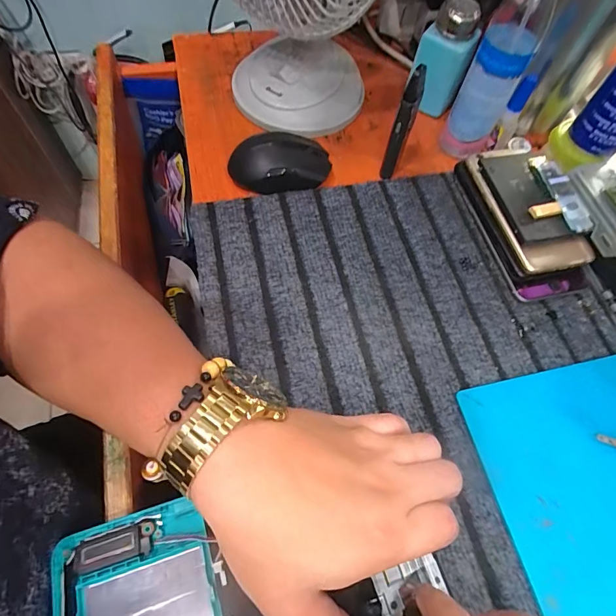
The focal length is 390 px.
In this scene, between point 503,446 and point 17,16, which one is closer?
point 503,446

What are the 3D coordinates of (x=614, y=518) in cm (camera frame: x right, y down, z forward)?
(21.7, 14.9, 27.6)

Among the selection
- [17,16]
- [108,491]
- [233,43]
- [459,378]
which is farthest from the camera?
[17,16]

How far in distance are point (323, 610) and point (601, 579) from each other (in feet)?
0.649

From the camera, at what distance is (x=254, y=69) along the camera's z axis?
0.470m

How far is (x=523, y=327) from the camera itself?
343 millimetres

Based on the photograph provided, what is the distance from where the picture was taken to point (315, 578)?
7.36 inches

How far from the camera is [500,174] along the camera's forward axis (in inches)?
14.75

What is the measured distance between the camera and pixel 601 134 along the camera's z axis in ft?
1.214

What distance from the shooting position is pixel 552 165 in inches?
14.68

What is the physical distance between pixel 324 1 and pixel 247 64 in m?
0.138

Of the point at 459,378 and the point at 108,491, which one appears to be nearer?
the point at 108,491

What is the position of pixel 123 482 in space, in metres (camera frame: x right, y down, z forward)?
(-0.128, 0.122, 0.272)

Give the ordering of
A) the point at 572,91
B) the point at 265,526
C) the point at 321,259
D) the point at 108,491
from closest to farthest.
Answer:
the point at 265,526
the point at 108,491
the point at 321,259
the point at 572,91

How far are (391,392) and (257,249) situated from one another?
0.574 ft

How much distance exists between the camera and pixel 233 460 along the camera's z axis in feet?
0.615

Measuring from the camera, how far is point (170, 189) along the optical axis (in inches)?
21.52

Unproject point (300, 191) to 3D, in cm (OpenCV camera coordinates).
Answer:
(-0.8, -11.8, 39.6)

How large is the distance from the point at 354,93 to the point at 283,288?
0.861 feet

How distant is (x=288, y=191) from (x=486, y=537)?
337 mm

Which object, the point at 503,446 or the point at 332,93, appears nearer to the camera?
the point at 503,446

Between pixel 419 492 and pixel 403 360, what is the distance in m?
0.120

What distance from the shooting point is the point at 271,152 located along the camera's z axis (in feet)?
1.239
